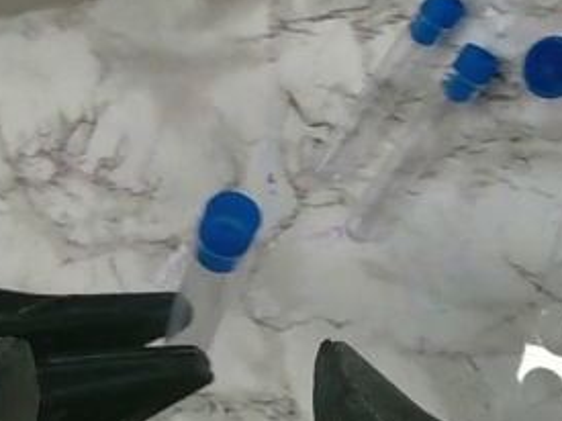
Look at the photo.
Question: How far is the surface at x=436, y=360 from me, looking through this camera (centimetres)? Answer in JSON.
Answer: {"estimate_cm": 32.6}

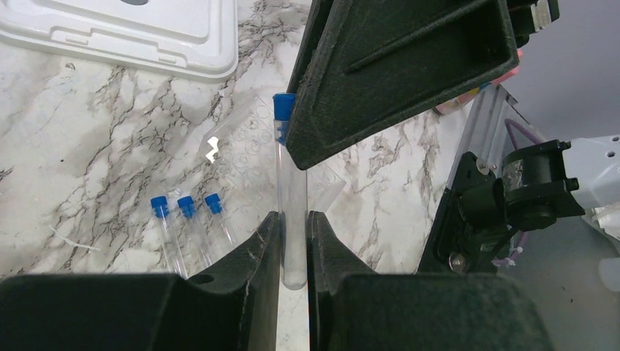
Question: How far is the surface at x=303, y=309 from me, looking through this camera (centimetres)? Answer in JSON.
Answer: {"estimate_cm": 30.9}

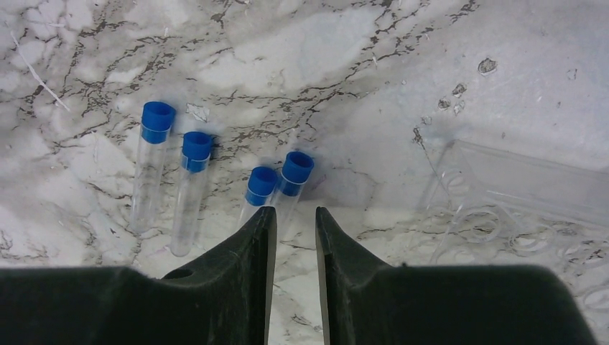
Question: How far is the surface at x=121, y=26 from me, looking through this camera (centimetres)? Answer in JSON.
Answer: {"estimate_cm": 13.0}

